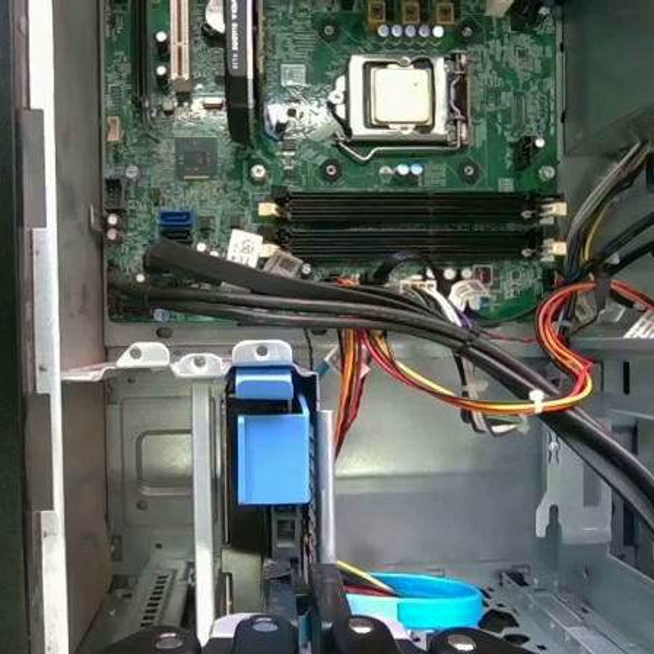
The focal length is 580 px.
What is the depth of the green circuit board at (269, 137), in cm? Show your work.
Physical size ≈ 24.3 cm
Endpoints: (107, 137), (555, 137)
Size in the image = 555 − 107 = 448 px
Depth = focal length × physical size / size in the image = 580 × 24.3 / 448 = 31.5 cm
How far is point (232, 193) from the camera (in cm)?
30.6
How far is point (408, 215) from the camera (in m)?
0.305
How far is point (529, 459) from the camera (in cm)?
33.5
